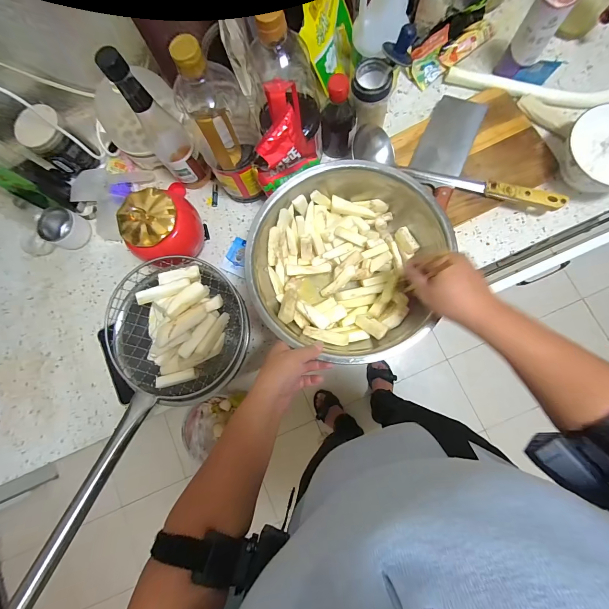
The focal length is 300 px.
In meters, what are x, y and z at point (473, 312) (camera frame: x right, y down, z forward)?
(0.187, 0.009, 0.332)

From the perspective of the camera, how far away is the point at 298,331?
481mm

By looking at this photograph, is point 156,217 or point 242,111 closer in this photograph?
point 242,111

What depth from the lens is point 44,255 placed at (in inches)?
23.92

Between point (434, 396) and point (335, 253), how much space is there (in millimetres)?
1043

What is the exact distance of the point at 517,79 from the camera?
21.55 inches

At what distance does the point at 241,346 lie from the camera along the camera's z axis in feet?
1.466

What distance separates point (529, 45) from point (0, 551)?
2370 mm

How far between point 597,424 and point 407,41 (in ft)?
1.709

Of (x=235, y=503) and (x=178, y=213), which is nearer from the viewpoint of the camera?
(x=235, y=503)

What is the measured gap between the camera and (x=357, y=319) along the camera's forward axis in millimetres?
500

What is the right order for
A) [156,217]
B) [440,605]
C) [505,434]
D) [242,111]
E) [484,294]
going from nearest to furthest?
[440,605] < [484,294] < [242,111] < [156,217] < [505,434]

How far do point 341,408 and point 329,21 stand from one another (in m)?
1.163

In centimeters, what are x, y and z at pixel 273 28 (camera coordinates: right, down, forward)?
(-3.5, -31.6, 34.2)

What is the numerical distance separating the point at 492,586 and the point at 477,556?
0.48 inches

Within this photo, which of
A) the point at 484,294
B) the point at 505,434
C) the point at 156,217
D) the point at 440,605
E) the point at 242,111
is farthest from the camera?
the point at 505,434

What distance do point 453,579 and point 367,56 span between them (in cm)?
62.5

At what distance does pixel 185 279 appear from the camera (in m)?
0.438

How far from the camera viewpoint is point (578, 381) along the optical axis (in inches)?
10.71

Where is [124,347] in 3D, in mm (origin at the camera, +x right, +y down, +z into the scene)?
(-283, 67, 470)

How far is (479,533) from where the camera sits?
0.168 meters

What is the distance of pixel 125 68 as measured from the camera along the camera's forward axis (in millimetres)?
383

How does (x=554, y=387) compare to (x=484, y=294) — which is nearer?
(x=554, y=387)
